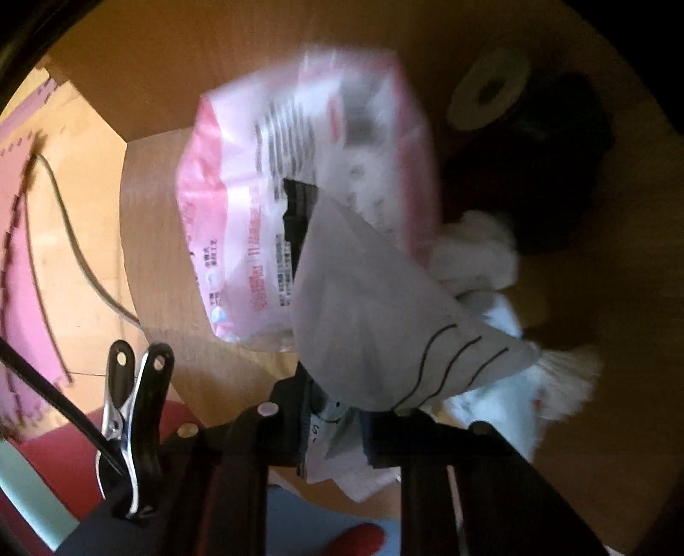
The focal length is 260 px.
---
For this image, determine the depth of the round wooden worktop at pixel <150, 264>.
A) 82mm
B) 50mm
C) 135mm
C
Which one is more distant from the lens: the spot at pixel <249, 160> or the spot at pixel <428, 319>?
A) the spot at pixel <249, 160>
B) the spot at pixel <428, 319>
A
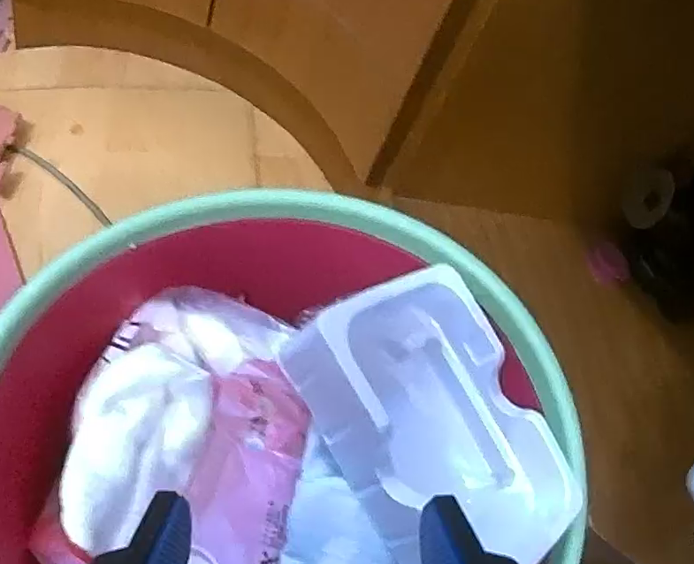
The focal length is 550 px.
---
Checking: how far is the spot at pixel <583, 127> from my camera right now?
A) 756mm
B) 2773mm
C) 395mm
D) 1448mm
C
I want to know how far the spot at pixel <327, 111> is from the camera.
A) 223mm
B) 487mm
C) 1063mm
B
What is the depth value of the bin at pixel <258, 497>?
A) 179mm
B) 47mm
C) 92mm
A
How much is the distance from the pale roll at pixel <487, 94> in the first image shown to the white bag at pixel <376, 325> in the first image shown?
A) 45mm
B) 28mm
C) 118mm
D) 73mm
C
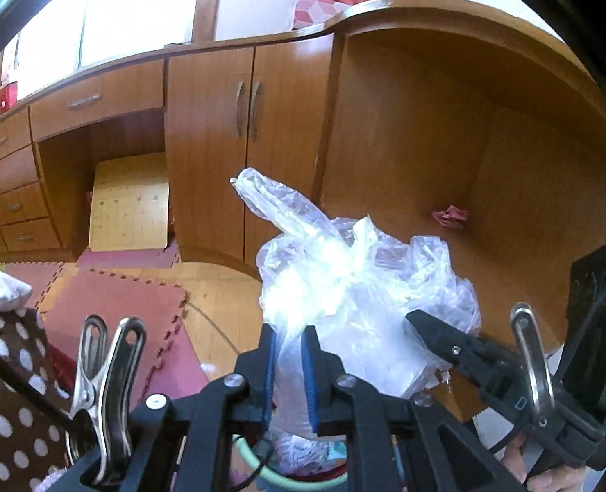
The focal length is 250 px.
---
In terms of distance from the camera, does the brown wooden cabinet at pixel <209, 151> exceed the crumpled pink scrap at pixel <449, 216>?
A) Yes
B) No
A
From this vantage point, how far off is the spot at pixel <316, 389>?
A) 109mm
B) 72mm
B
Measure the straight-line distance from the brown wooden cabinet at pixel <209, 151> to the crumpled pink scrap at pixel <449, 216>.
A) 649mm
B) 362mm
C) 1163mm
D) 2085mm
A
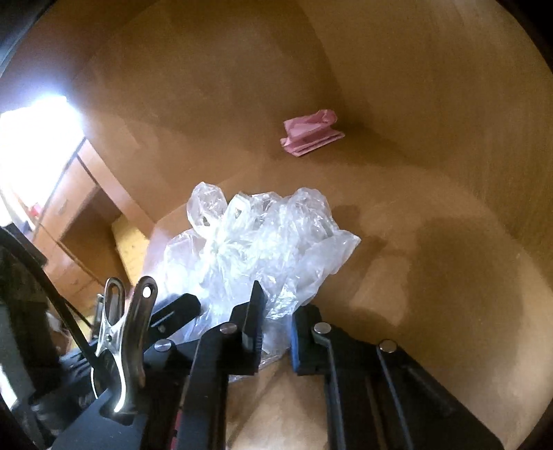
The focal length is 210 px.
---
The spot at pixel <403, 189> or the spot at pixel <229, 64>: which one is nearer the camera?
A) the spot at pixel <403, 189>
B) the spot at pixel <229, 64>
A
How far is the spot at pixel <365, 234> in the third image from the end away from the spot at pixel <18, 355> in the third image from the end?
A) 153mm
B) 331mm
A
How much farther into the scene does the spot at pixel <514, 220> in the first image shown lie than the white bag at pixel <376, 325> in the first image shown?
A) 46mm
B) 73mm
B
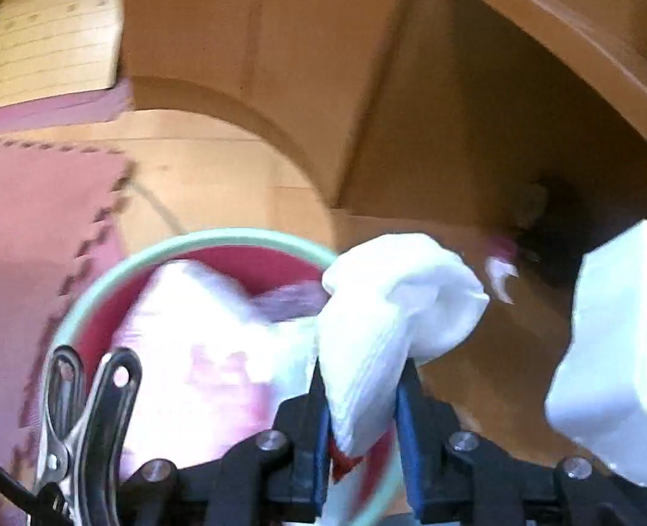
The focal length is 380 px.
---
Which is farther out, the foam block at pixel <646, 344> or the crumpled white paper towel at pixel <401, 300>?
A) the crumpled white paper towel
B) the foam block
A
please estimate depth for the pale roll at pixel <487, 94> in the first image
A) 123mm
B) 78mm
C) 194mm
B
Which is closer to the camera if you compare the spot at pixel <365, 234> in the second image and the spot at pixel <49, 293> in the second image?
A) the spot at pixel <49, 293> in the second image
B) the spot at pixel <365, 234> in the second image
A
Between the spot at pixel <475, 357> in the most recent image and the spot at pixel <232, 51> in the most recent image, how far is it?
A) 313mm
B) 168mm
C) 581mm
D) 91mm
C
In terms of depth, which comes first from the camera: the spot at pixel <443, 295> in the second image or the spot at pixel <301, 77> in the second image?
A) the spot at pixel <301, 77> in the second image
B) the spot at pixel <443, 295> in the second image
B
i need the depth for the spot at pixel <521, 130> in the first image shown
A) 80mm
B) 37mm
A
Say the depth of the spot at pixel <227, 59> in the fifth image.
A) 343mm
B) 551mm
B
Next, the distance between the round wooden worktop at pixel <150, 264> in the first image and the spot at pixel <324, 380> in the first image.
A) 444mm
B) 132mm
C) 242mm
B
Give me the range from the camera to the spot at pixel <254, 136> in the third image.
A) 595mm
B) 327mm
A
